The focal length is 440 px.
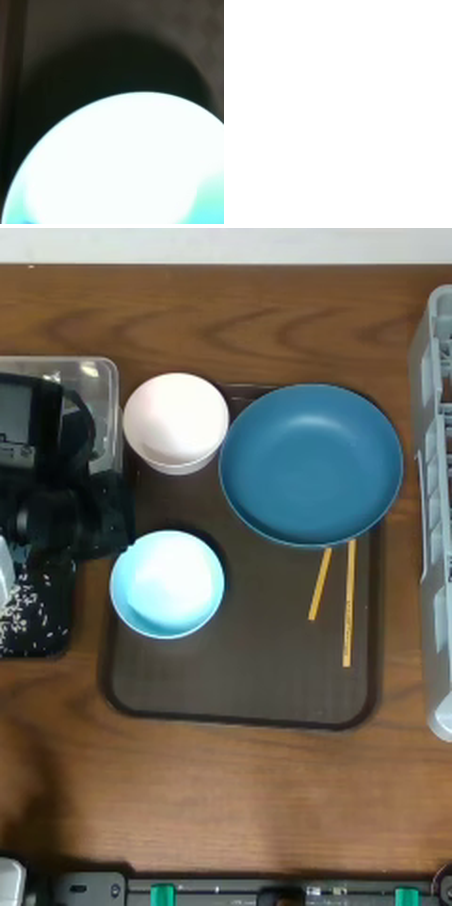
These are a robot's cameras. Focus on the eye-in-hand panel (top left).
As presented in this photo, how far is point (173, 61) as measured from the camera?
24.5 centimetres

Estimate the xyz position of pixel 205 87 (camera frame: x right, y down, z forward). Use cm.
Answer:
(5.5, -1.4, 25.3)

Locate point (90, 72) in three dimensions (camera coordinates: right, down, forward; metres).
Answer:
(-0.011, -0.020, 0.233)

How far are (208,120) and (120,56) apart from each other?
0.193 ft

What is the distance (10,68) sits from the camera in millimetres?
221

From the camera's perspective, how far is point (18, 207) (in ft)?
0.68

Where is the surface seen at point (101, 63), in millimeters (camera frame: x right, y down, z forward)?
(-5, -25, 234)

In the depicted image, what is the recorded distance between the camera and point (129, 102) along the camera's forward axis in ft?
0.71

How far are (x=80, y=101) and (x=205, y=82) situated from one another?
0.242ft

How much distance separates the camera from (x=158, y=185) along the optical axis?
24.3 cm

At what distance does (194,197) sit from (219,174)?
0.072 feet

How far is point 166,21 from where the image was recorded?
0.24 meters

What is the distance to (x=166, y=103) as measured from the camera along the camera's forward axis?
213 millimetres

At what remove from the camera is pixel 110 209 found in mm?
241

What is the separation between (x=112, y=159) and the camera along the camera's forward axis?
23.4 centimetres
